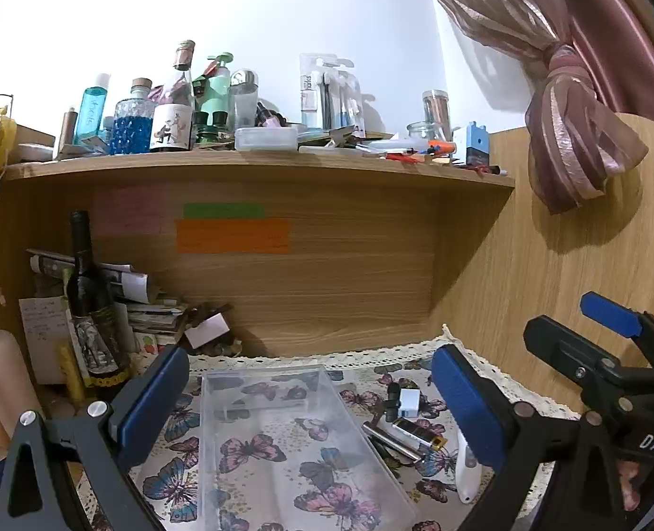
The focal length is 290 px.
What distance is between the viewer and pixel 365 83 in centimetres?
51.9

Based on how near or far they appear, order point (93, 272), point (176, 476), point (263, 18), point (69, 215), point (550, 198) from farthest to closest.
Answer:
1. point (263, 18)
2. point (69, 215)
3. point (93, 272)
4. point (550, 198)
5. point (176, 476)

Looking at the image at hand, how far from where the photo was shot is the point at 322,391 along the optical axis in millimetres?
371

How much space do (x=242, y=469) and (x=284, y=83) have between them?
619 millimetres

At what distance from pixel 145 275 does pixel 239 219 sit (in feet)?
0.633

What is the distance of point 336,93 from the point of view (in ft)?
1.485

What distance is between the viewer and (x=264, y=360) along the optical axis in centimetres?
45.5

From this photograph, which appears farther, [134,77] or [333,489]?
[134,77]

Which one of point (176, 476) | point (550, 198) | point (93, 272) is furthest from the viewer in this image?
point (93, 272)

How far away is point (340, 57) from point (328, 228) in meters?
0.364

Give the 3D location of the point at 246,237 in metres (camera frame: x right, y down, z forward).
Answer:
(-0.142, -0.049, 0.500)

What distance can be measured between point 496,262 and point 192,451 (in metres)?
0.524

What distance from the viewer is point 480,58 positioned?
1.443 feet

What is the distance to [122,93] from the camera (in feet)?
1.272

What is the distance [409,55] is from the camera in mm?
526

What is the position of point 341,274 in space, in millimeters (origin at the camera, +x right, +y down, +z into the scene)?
(28, 17, 563)

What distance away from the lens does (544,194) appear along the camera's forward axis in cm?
26.6

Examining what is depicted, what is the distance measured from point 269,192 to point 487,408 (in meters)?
0.480

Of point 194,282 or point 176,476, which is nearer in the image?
point 176,476

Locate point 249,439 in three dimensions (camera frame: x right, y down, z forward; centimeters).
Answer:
(-9.5, 22.1, 31.3)

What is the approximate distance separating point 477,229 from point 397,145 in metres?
0.233

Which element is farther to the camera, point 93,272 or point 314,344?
point 314,344

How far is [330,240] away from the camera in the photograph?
0.543 meters
